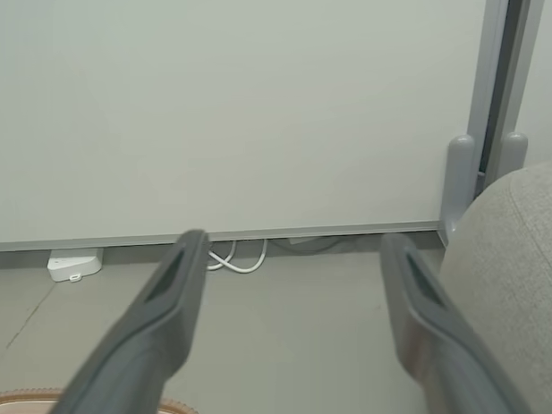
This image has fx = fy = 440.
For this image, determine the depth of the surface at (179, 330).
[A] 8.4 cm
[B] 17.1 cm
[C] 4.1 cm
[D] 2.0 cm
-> A
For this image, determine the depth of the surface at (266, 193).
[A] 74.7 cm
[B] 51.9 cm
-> A
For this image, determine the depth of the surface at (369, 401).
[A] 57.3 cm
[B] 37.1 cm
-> A
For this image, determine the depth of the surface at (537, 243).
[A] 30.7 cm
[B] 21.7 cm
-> A
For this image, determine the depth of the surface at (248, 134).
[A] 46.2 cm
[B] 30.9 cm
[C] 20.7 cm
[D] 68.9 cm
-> D
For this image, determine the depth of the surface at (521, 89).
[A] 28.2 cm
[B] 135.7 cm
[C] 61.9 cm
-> C
